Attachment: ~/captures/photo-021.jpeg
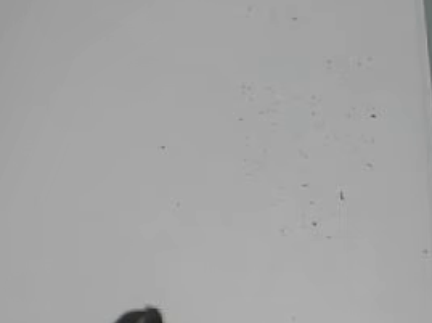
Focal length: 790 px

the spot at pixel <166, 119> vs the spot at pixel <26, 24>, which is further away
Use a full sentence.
Comparing the spot at pixel <26, 24> and the spot at pixel <166, 119>, the more distant object is the spot at pixel <26, 24>.
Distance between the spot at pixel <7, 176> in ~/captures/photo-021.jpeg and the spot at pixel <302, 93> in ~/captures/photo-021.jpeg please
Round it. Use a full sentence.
Between the spot at pixel <7, 176> in ~/captures/photo-021.jpeg and the spot at pixel <302, 93> in ~/captures/photo-021.jpeg, the distance is 17 centimetres.
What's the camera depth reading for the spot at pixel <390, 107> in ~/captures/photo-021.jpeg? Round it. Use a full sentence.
The camera sees the spot at pixel <390, 107> in ~/captures/photo-021.jpeg at a depth of 44 centimetres.
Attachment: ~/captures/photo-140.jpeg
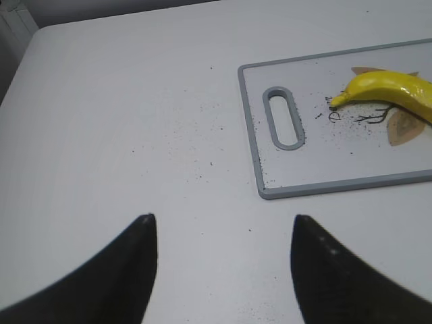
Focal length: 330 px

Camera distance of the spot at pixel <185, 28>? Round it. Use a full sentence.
The spot at pixel <185, 28> has a depth from the camera of 59 centimetres.
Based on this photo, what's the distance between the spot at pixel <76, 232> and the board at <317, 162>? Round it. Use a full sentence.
The 3D distance between the spot at pixel <76, 232> and the board at <317, 162> comes to 29 centimetres.
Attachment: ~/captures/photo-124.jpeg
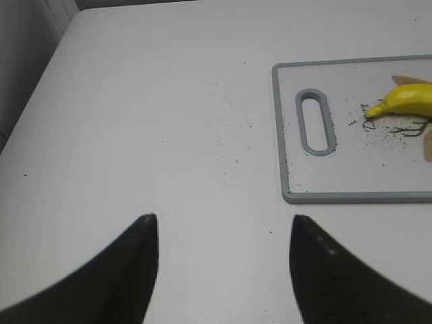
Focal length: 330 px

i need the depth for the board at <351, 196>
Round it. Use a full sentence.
The camera is separated from the board at <351, 196> by 36 centimetres.
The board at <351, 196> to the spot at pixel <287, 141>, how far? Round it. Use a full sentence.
The distance of the board at <351, 196> from the spot at pixel <287, 141> is about 10 centimetres.
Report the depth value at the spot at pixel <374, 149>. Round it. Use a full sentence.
The spot at pixel <374, 149> has a depth from the camera of 39 centimetres.
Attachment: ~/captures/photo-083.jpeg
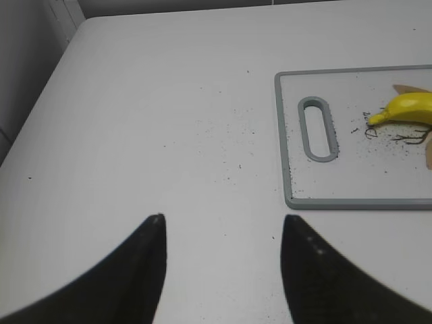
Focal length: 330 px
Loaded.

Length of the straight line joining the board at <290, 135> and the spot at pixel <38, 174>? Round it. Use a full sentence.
The straight-line distance between the board at <290, 135> and the spot at pixel <38, 174> is 33 centimetres.
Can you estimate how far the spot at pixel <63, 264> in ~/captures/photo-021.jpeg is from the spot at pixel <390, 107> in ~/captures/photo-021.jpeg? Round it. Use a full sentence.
From the spot at pixel <390, 107> in ~/captures/photo-021.jpeg to the spot at pixel <63, 264> in ~/captures/photo-021.jpeg it is 20 centimetres.
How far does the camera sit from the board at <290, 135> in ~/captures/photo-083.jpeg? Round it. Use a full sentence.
The camera sees the board at <290, 135> in ~/captures/photo-083.jpeg at a depth of 43 centimetres.
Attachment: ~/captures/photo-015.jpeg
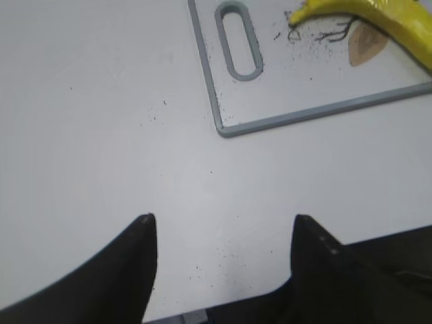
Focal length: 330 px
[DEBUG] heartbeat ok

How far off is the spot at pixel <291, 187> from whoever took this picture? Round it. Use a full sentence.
The photo places the spot at pixel <291, 187> at a depth of 33 centimetres.
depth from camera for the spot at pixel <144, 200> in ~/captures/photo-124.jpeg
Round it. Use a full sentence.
From where the picture was taken, the spot at pixel <144, 200> in ~/captures/photo-124.jpeg is about 39 centimetres away.
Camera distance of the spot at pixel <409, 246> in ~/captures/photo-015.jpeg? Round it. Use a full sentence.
The distance from the camera to the spot at pixel <409, 246> in ~/captures/photo-015.jpeg comes out to 31 centimetres.
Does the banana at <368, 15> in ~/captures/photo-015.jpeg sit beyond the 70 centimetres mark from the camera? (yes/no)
no
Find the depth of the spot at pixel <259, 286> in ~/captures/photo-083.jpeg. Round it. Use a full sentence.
The spot at pixel <259, 286> in ~/captures/photo-083.jpeg appears at a camera distance of 32 centimetres.
